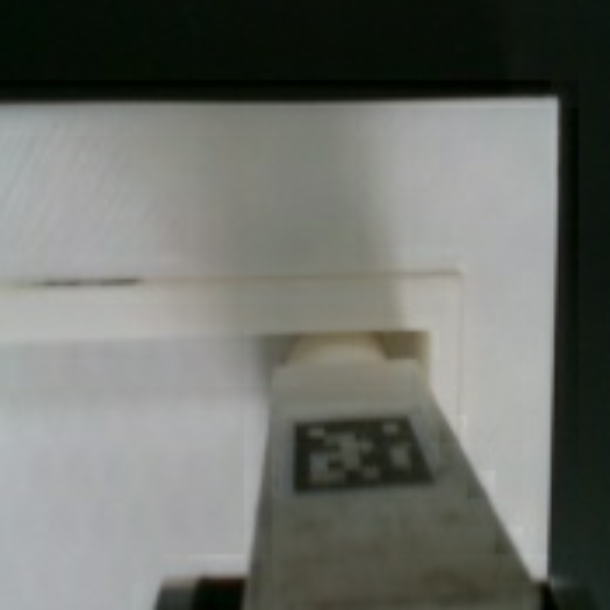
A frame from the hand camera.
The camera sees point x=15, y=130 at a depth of 12 centimeters.
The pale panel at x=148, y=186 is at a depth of 12 centimeters.
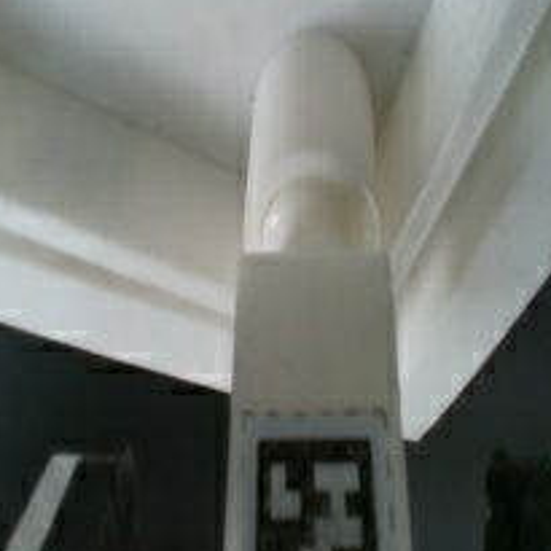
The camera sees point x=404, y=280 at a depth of 11 centimeters.
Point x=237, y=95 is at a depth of 12 centimeters.
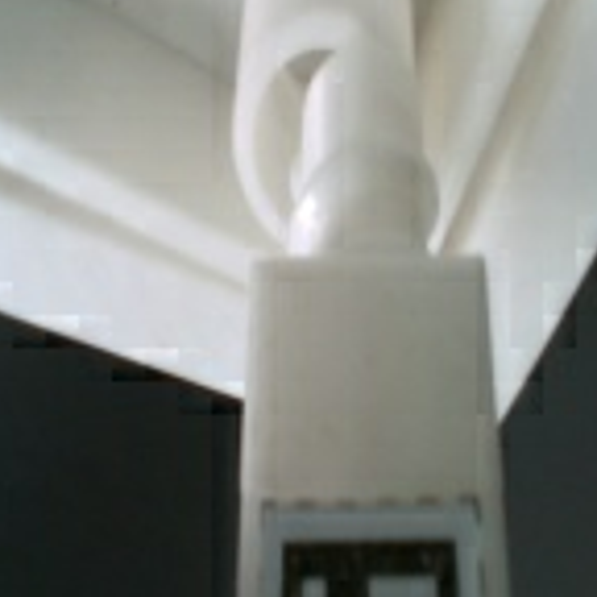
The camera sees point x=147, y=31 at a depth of 14 centimeters.
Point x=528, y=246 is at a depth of 13 centimeters.
